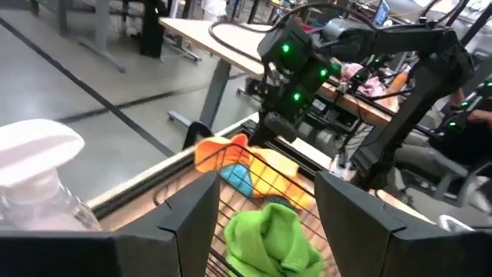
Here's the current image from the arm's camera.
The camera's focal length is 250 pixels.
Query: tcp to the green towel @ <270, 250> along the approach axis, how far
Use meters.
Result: The green towel @ <270, 250> lies ahead of the gripper tips, along the gripper axis, by 0.188 meters.
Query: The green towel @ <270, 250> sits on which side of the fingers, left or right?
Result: Relative to the gripper, the green towel @ <270, 250> is on the right.
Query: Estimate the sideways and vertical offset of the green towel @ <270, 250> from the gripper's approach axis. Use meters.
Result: The in-plane displacement from the gripper axis to the green towel @ <270, 250> amounts to 0.023 meters to the right and 0.217 meters down.
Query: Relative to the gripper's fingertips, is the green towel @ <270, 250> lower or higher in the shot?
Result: In the shot, the green towel @ <270, 250> appears lower than the gripper's fingertips.
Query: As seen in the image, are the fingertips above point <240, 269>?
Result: Yes.
